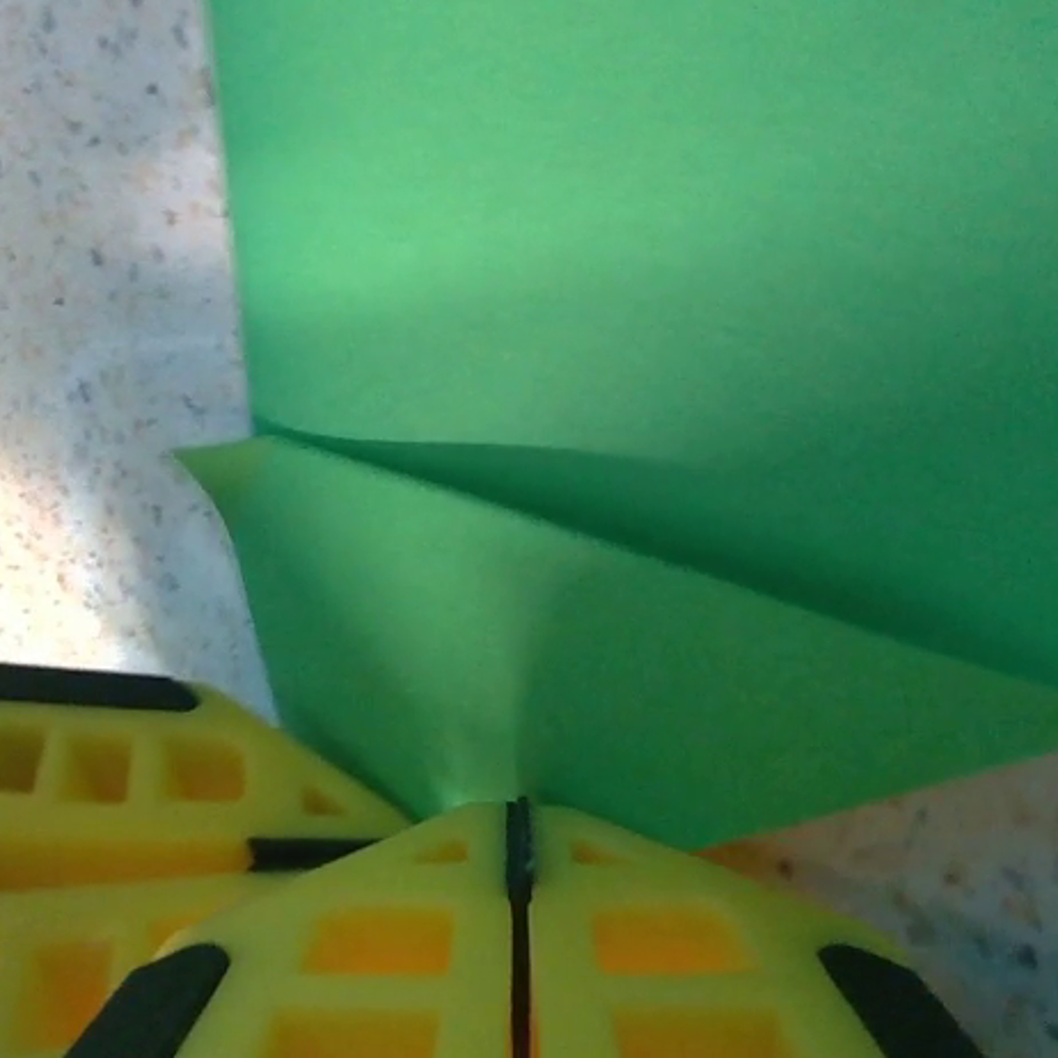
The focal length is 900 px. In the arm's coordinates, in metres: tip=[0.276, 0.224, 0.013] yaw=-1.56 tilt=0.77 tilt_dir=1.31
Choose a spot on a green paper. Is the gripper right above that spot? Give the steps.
Green paper: at (802, 289)
Where the gripper would land: (551, 829)
Error right in the image ≈ 0.025 m
Error up in the image ≈ 0.057 m
Image right, in the arm's axes = (cos(yaw), sin(yaw)) = (cos(-1.56), sin(-1.56)) = (0.011, -1.000)
Image up, in the arm's axes = (-sin(yaw), cos(yaw)) = (1.000, 0.011)
Move = error right × image right + error up × image up = 0.025 × (0.011, -1.000) + 0.057 × (1.000, 0.011) = (0.057, -0.024) m
Goal = tip + move = (0.276, 0.224) + (0.057, -0.024) = (0.333, 0.200) m
Distance to move = √(0.057² + (-0.024)²) = 0.062 m
Lined up (within 0.02 m)? 0.062 ≥ 0.02, so no
